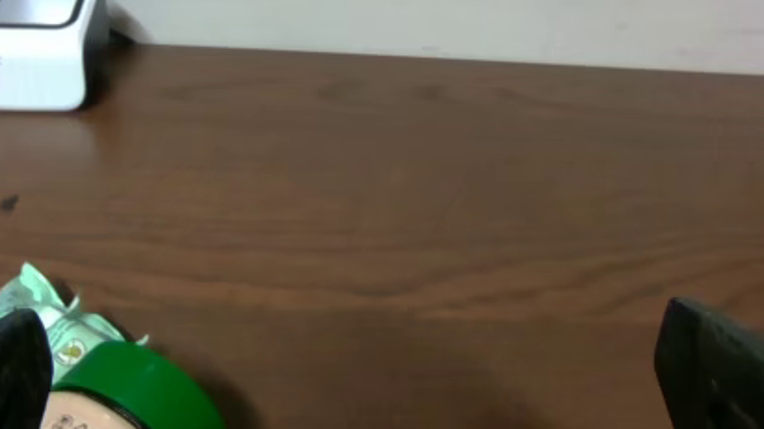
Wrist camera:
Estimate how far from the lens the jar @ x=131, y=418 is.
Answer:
195 mm
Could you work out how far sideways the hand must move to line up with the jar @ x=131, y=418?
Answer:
69 mm left
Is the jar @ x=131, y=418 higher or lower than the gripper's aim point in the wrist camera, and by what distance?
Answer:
93 mm down
